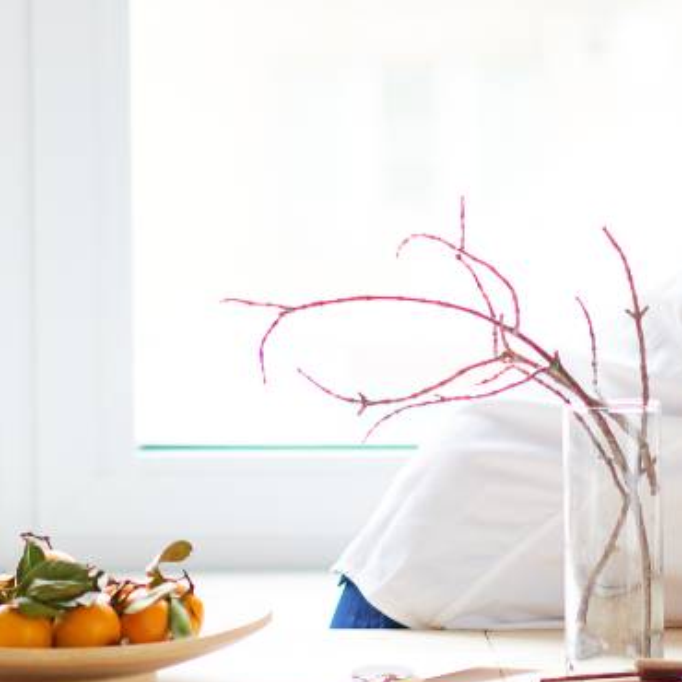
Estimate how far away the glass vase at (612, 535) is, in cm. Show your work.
Edge pixels: (607, 408), (614, 663)
Physical span: about 22.5 cm
Span in the image = sqrt((614 - 607)^2 + (663 - 408)^2) = 255 px
Focal length: about 6970 px
Depth = focal length * physical span / span in the image = 6970 * 22.5 / 255 = 615.0 cm
